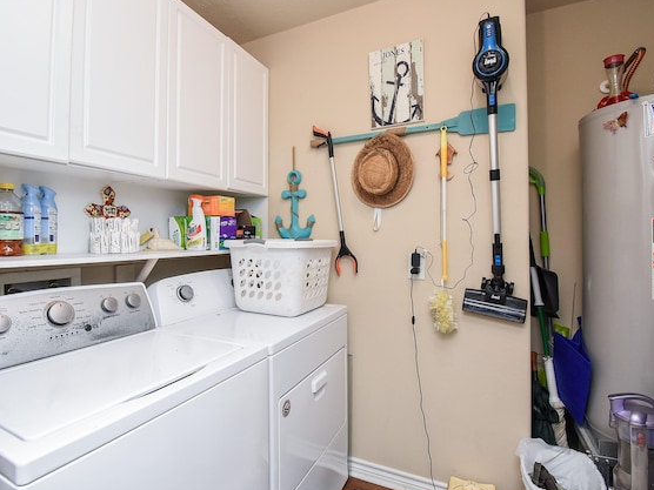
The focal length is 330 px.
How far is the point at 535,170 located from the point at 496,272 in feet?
2.56

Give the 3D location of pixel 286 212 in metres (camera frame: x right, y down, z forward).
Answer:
(-0.25, -0.20, 2.02)

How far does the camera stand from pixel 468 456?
1.61m

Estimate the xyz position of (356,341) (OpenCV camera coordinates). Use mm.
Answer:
(164, 539, 1845)

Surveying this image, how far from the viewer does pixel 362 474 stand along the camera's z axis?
1811mm

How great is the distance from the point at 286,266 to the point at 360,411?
0.97 m

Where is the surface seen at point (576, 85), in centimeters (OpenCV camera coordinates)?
(137, -88, 186)

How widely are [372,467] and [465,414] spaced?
60 centimetres

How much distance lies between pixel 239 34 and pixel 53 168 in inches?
57.6

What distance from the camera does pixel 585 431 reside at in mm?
1629

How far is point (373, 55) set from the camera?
71.0 inches

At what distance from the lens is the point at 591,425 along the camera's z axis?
1.61 metres

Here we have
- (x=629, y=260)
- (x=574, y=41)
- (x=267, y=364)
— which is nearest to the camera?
(x=267, y=364)

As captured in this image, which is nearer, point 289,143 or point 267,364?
point 267,364

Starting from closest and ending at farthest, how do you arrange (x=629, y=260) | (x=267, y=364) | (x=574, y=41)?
(x=267, y=364), (x=629, y=260), (x=574, y=41)

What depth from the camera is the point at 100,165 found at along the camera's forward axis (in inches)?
44.6

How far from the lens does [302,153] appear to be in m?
1.97

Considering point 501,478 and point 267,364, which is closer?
point 267,364

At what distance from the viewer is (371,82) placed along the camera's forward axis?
5.93ft

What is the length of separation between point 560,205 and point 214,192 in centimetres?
197

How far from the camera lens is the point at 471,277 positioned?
1616 mm

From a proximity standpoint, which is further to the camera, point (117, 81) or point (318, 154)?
point (318, 154)

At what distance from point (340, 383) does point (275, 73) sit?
185 centimetres
